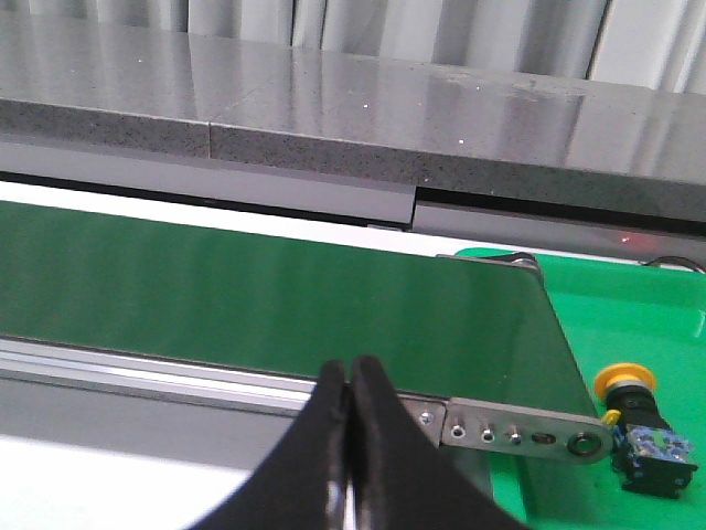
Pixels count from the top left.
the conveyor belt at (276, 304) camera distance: 319 mm.
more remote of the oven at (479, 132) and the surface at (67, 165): No oven in view.
